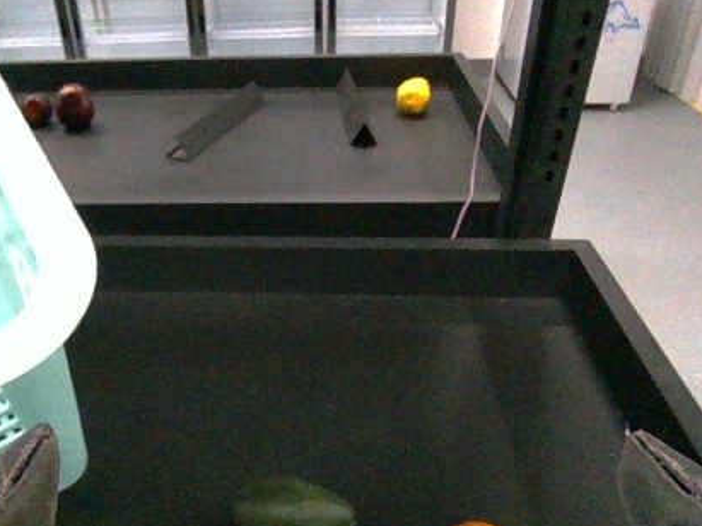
At what distance from the camera does pixel (643, 405) appear, in cm? Number only.
66.3
Depth to the black post at (566, 52), please. (Unit: cm) Number only.
75.3
Tell me: pixel (11, 490) or the dark green oval fruit at (292, 514), which is nearer the camera?
pixel (11, 490)
checking depth order, pixel (327, 499) or pixel (673, 489) nearer the camera?
pixel (673, 489)
